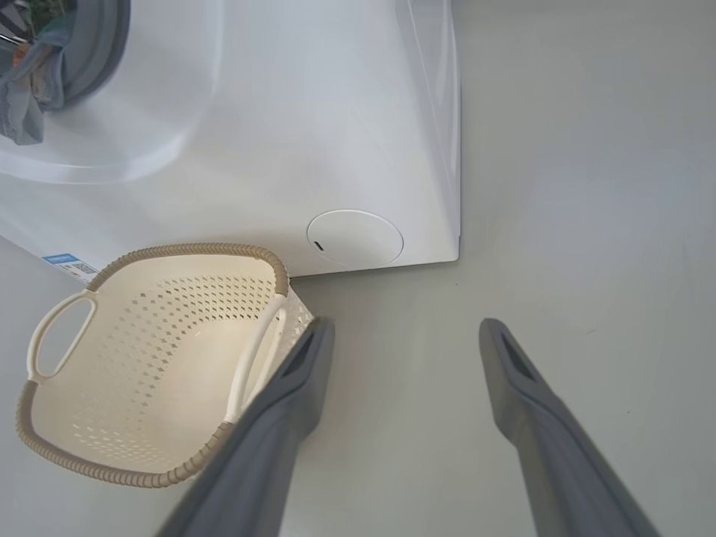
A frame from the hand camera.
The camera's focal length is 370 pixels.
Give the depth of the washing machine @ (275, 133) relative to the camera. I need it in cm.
29.0 cm
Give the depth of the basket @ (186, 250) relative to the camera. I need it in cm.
42.1 cm
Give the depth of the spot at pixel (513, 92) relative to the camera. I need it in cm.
55.0 cm
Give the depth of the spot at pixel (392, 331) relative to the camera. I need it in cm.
41.5 cm
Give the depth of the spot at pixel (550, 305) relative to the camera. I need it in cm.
35.8 cm
